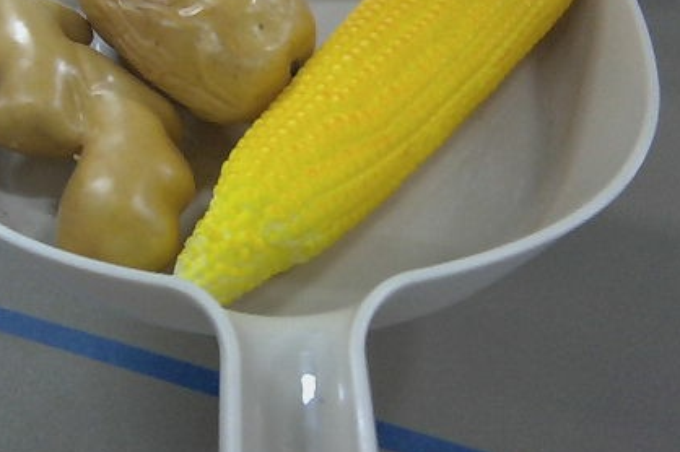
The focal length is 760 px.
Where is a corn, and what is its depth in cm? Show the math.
Location: (441, 31)
Opposite edges: (338, 29), (448, 136)
Span in the image = √((448 − 338)² + (136 − 29)²) = 153 px
Real span ≈ 4.6 cm
Depth = focal length × real span / span in the image = 760 × 4.6 / 153 = 22.8 cm
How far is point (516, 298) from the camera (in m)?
0.317
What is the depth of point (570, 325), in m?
0.308
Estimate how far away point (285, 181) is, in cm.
19.8
